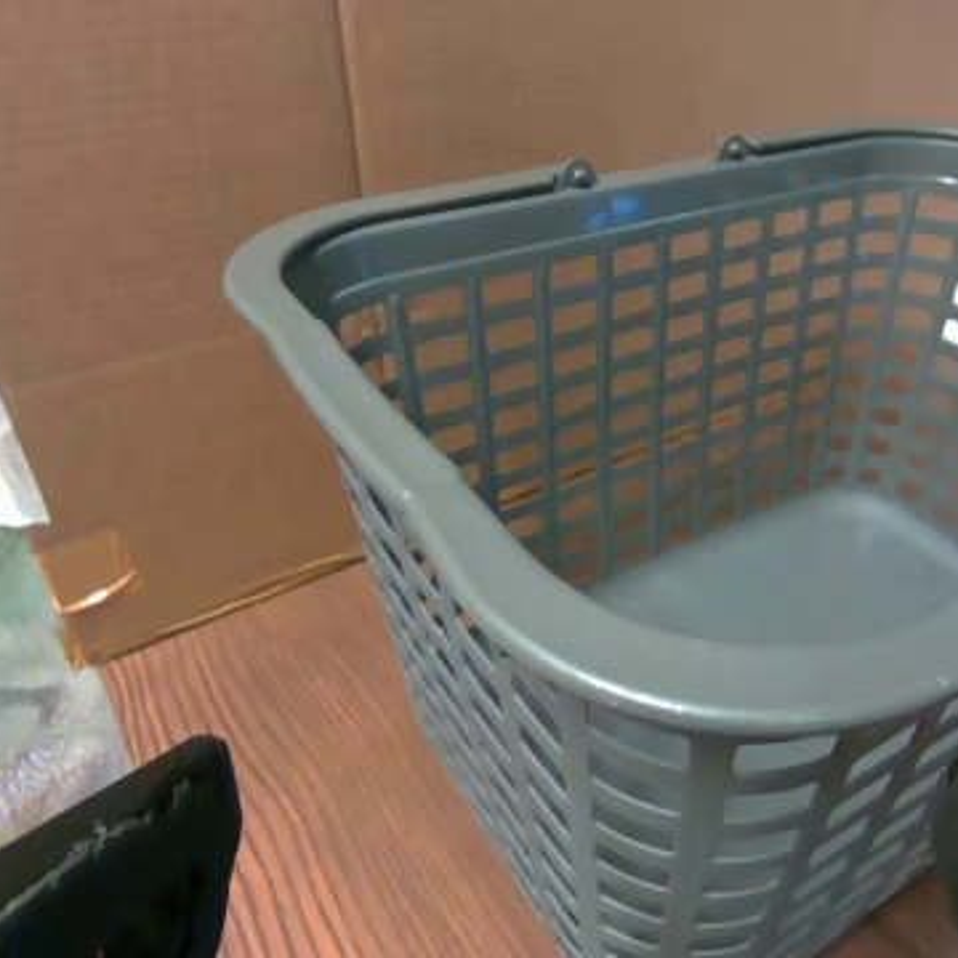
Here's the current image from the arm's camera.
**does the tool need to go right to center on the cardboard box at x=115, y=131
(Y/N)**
N.

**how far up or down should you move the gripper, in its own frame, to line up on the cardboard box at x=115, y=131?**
43 mm up.

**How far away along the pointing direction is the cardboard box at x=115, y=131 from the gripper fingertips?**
343 mm.

